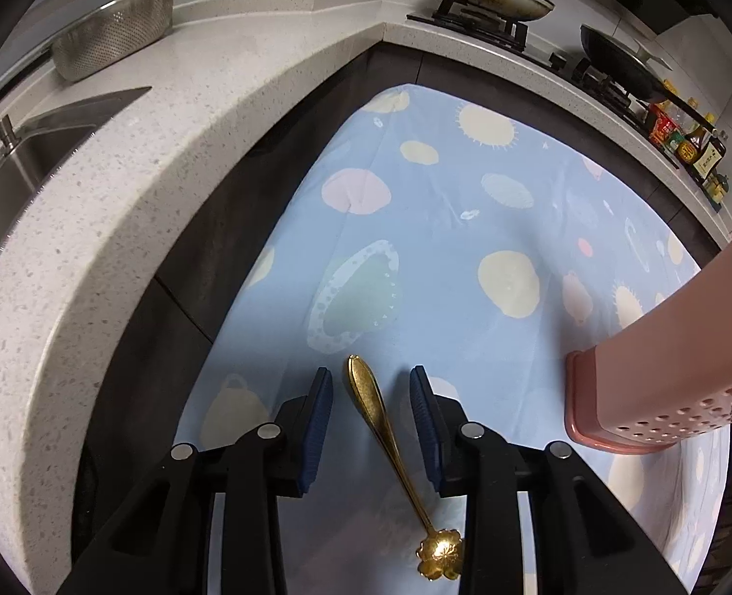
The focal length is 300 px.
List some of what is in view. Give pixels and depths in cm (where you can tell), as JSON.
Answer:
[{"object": "gold spoon", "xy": [386, 440], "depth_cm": 11.9}, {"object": "blue patterned tablecloth", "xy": [442, 234], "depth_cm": 18.0}, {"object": "pink perforated utensil holder", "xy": [660, 404]}, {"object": "speckled white counter", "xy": [126, 215], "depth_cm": 9.2}]

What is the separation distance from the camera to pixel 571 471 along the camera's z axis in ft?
0.177

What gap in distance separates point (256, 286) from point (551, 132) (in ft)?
1.927

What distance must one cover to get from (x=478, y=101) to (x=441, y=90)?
2.75 inches

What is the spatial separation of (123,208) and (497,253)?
0.677 feet

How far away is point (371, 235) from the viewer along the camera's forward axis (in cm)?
17.2

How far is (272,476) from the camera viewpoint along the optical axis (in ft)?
0.210

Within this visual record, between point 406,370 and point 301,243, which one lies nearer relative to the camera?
point 406,370

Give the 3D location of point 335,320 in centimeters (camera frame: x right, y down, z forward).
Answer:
(-1.5, 1.1, 14.3)

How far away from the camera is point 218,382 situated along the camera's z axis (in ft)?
0.401

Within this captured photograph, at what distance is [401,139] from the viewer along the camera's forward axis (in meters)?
0.230

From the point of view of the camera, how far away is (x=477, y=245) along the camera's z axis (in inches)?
7.04

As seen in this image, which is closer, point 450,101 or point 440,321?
point 440,321

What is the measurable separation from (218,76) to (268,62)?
43 millimetres

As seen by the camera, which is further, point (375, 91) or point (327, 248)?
point (375, 91)

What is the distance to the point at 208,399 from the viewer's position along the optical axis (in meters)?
0.118

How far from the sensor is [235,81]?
15.3cm

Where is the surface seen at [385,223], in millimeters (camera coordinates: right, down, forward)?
(12, -45, 178)
